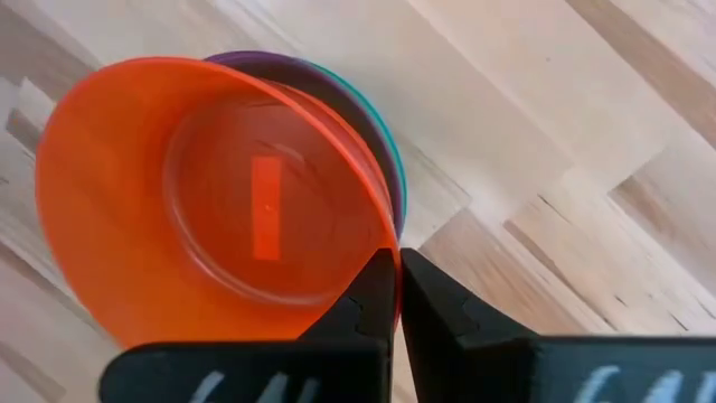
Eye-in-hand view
Camera-wise, the spot at pixel 582,72 or the spot at pixel 160,39, which is closer? the spot at pixel 582,72
The spot at pixel 273,207 nearer to the lens than the spot at pixel 156,18? yes
Which one is deeper in the image, the spot at pixel 597,58 or the spot at pixel 482,226? the spot at pixel 482,226
i need the depth for the spot at pixel 665,84
Roughly is fine. 6 inches
Find the real distance, not the image one, between the spot at pixel 582,72 and the spot at pixel 482,226. Roughly is fine. 4 inches
